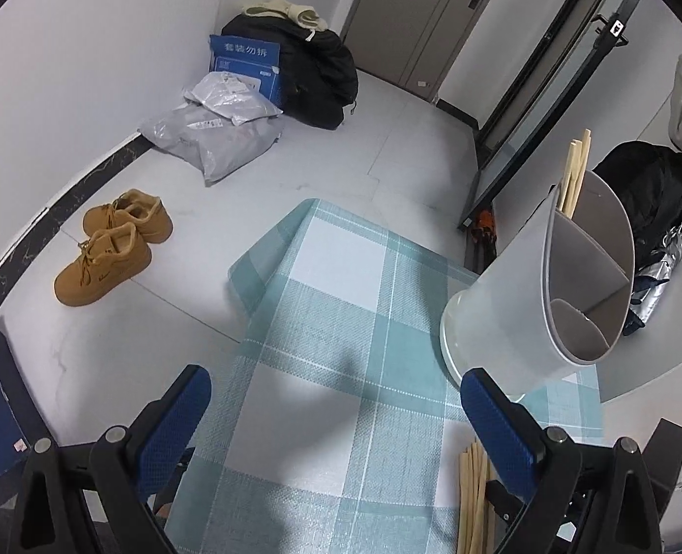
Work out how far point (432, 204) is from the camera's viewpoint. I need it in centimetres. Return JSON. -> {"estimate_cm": 113.7}
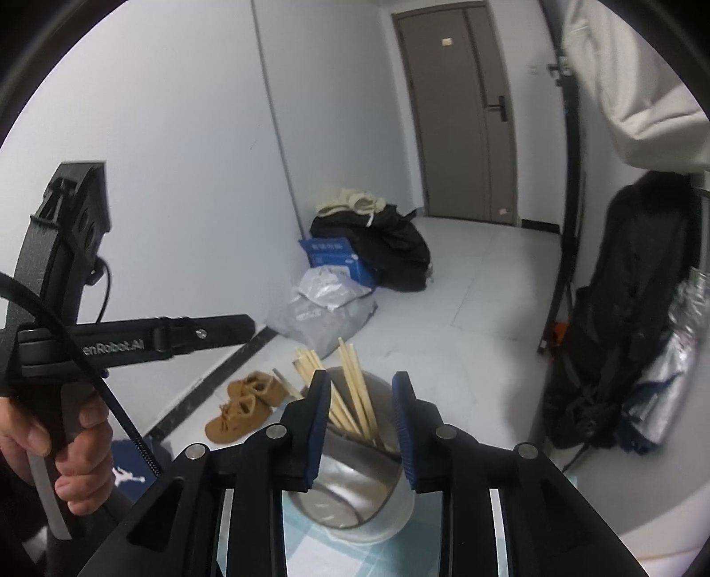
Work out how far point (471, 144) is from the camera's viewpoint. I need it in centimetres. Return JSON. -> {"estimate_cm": 179.6}
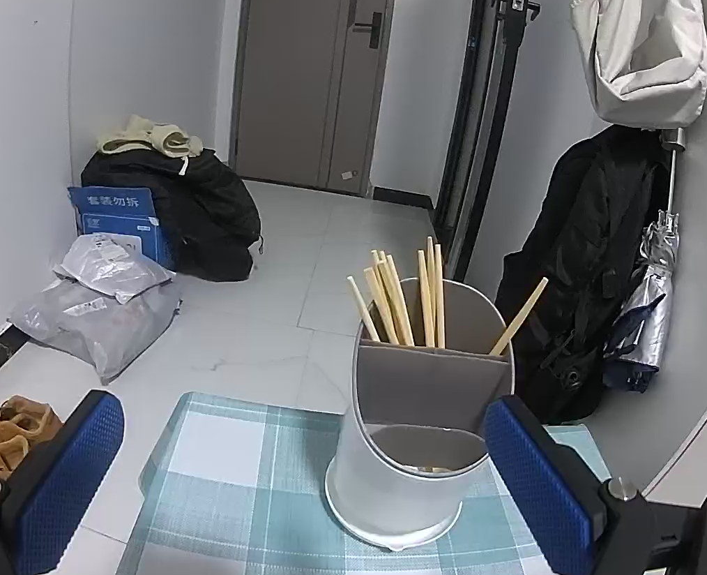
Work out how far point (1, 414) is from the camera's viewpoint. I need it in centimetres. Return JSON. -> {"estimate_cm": 61.2}
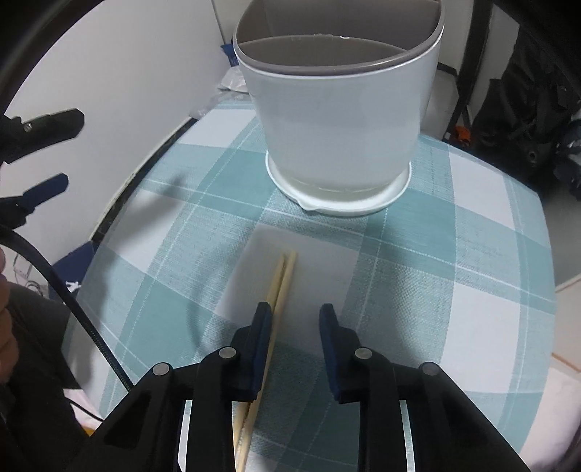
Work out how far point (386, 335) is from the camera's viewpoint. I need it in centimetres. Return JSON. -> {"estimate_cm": 11.8}
